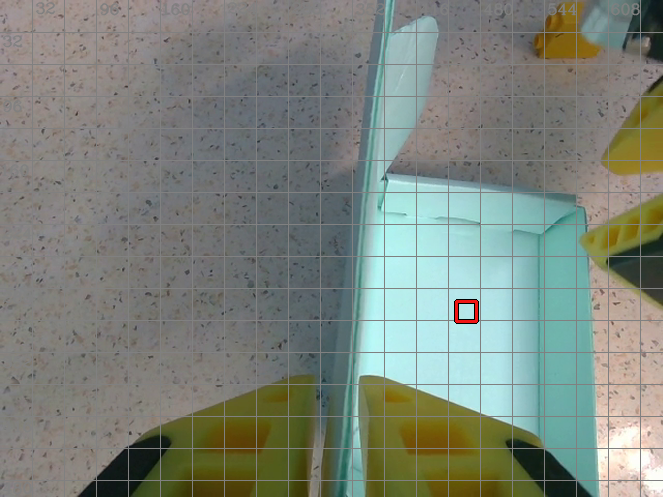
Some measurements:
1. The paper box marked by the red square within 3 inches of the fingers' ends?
Nope.
